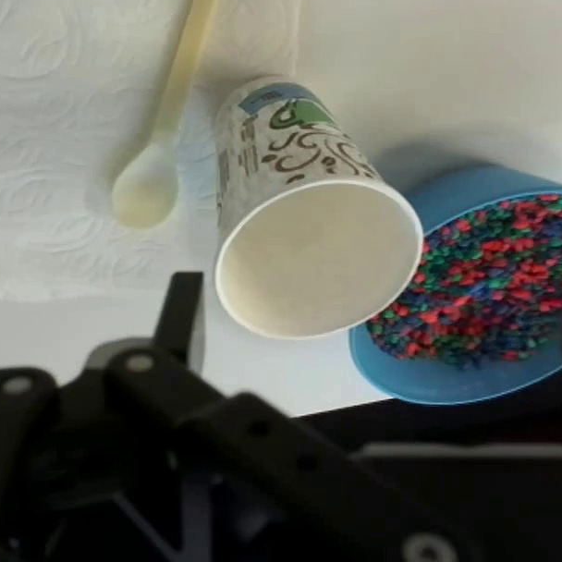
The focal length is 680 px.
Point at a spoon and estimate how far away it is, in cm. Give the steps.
Position in the image: (175, 94)
Opposite edges: (131, 226), (216, 11)
Size in the image = √((216 - 131)² + (226 - 11)²) = 231 px
Physical size ≈ 12.5 cm
Distance from the camera = focal length × physical size / size in the image = 680 × 12.5 / 231 = 36.8 cm
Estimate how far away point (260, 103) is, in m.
0.30
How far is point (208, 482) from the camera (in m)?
0.09
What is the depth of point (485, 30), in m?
0.35
